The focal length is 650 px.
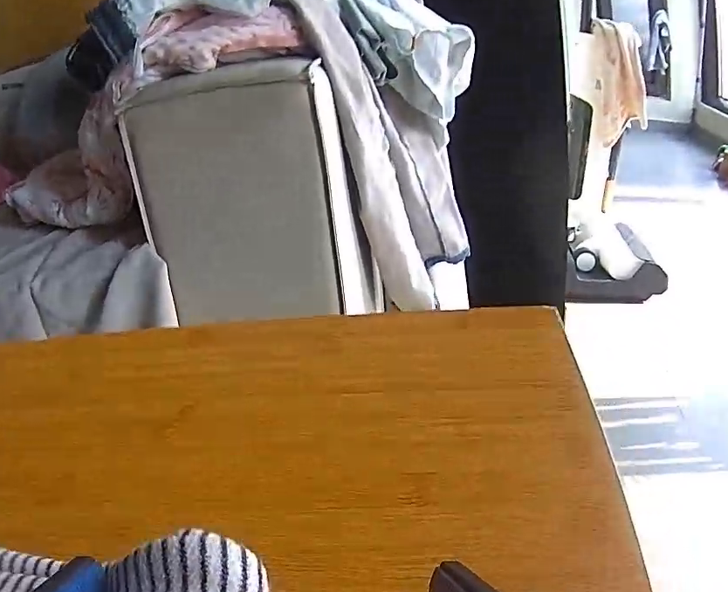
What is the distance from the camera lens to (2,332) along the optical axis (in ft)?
2.696

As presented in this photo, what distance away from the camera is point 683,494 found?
37.04 inches

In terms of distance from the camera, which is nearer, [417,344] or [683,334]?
[417,344]

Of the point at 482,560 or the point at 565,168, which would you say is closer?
the point at 482,560

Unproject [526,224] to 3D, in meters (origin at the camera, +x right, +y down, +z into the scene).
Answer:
(0.327, -0.149, 1.278)

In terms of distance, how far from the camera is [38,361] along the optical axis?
0.390m

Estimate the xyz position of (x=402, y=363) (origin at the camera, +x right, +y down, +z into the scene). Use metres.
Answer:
(0.021, 0.035, 0.343)

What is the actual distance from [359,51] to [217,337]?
0.584m

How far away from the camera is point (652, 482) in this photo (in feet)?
3.191

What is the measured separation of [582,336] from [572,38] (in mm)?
656

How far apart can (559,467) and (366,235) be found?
64.0 cm

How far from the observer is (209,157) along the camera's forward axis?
0.727m

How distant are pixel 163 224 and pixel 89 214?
0.171m

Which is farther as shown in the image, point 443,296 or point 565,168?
point 565,168

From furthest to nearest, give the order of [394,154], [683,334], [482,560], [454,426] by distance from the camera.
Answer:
1. [683,334]
2. [394,154]
3. [454,426]
4. [482,560]

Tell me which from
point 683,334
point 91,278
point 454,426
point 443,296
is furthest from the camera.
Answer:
point 683,334

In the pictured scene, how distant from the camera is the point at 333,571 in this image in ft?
0.718

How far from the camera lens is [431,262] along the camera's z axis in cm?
108.0

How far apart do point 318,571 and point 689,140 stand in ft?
11.540

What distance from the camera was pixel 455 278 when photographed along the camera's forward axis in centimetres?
117.2

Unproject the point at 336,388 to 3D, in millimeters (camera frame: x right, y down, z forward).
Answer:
(-14, 47, 328)

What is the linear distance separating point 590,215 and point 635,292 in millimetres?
218

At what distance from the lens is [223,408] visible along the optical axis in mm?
320
